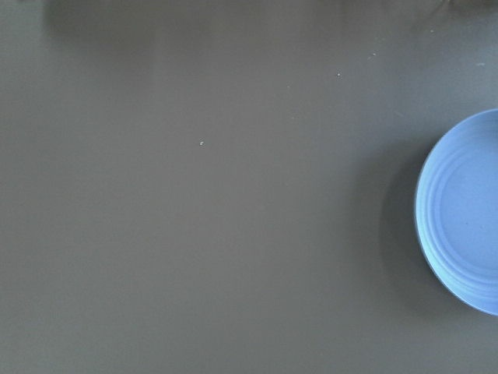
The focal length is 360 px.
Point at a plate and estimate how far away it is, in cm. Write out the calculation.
Location: (468, 210)
Opposite edges: (455, 125), (455, 296)
Apparent span = 296 - 125 = 171 px
Actual span ≈ 18.1 cm
Distance from the camera = focal length × actual span / apparent span = 360 × 18.1 / 171 = 38.1 cm
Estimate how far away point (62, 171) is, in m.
0.375
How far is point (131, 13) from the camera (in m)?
0.394
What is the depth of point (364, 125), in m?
0.407
